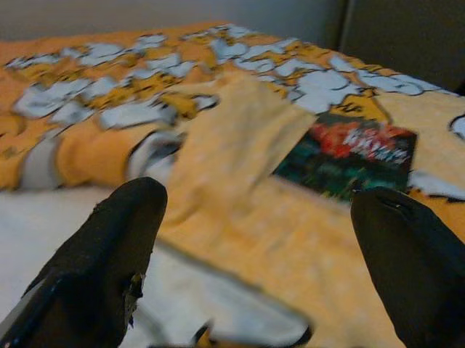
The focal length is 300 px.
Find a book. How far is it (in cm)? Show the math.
Location: (344, 155)
Edges: (294, 146), (409, 172)
Apparent size = √((409 - 294)² + (172 - 146)²) = 118 px
True size ≈ 13.7 cm
Distance from the camera = focal length × true size / apparent size = 300 × 13.7 / 118 = 34.8 cm
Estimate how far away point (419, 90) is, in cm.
60.8
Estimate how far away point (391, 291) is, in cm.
7.9
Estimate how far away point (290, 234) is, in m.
0.291
